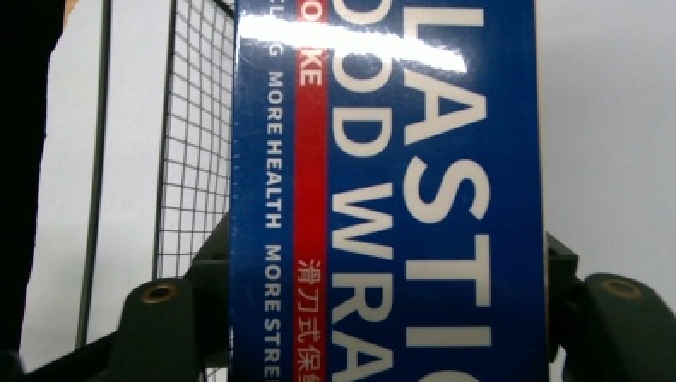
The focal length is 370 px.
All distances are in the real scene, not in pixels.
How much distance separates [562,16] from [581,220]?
120 millimetres

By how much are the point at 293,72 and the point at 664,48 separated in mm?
242

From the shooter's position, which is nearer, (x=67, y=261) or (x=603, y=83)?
(x=603, y=83)

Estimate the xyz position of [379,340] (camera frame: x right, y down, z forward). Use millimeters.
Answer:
(6, 22, 54)

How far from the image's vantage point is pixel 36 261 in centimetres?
32.8

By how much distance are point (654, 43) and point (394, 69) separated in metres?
0.23

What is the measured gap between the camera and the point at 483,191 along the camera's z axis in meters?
0.06

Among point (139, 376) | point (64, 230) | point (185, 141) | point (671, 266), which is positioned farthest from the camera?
point (64, 230)

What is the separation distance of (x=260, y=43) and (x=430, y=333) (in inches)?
1.98

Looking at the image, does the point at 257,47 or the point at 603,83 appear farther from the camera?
the point at 603,83

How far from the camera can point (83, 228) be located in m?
0.32

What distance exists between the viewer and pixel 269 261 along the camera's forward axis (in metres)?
0.06

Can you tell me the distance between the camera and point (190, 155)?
292mm

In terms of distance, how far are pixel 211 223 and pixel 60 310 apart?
16.6 cm

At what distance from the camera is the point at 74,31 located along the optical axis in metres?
0.35

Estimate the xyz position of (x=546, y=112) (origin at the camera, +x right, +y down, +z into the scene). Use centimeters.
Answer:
(12.2, -4.6, 21.7)

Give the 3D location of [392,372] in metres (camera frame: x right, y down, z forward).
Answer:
(0.008, 0.026, 0.054)

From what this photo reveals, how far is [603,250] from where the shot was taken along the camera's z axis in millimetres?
200

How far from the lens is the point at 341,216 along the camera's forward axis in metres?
0.06

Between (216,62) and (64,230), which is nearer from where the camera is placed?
(216,62)

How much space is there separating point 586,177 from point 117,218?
33.9cm

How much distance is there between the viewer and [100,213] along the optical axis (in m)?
0.31

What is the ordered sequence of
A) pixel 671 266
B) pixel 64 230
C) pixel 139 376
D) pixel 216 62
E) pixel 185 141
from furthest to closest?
pixel 64 230, pixel 216 62, pixel 185 141, pixel 671 266, pixel 139 376
